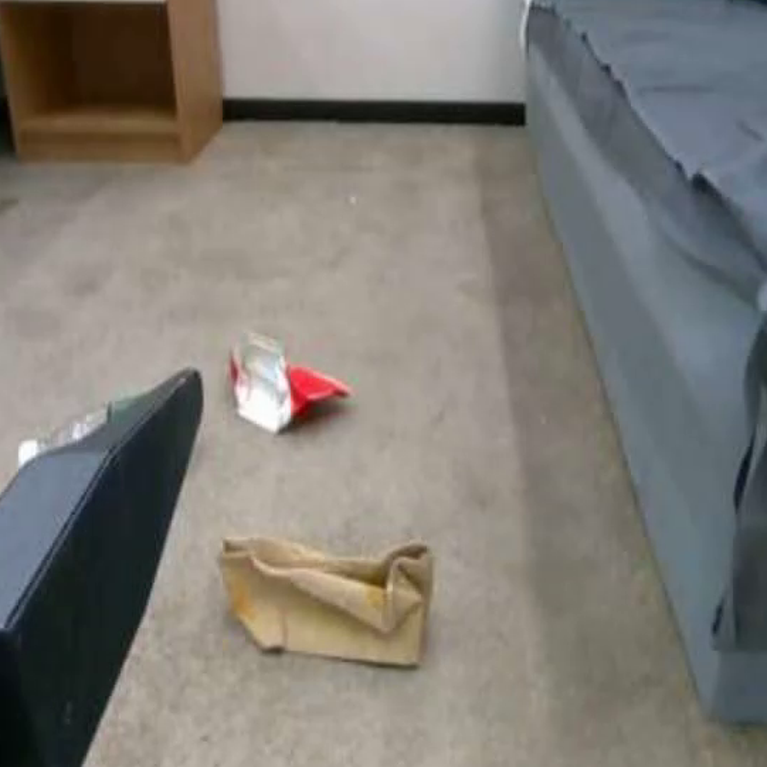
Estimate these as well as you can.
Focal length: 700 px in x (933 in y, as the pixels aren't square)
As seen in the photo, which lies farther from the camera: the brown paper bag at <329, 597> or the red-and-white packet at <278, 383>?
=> The red-and-white packet
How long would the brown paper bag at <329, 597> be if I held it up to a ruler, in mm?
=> About 173mm
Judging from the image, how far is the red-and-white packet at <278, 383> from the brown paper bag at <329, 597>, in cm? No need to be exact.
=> About 29cm
